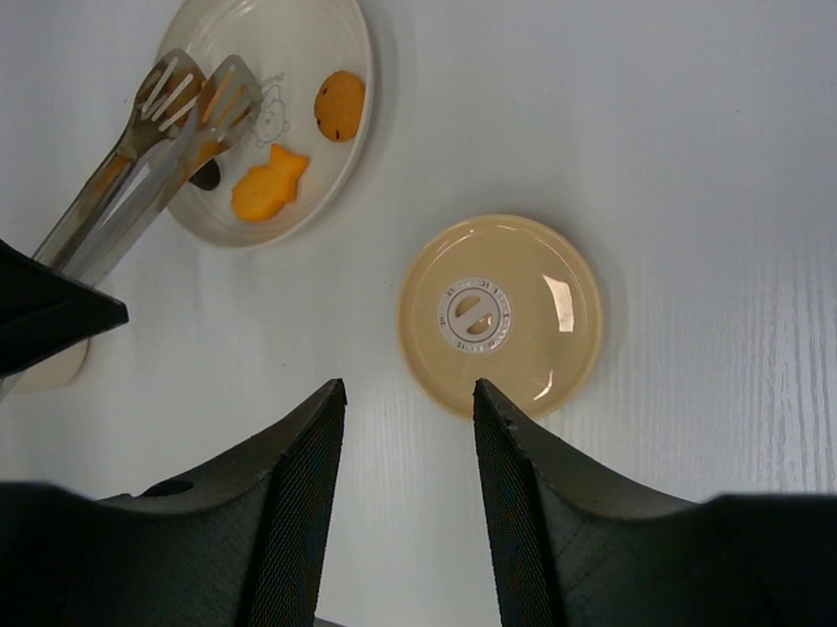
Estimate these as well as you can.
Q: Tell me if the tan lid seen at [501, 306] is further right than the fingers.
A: Yes.
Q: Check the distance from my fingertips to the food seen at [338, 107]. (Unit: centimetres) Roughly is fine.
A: Approximately 24 centimetres.
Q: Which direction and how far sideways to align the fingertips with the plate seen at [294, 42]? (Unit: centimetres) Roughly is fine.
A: Left by 8 centimetres.
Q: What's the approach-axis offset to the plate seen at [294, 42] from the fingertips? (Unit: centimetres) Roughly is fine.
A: Approximately 29 centimetres.
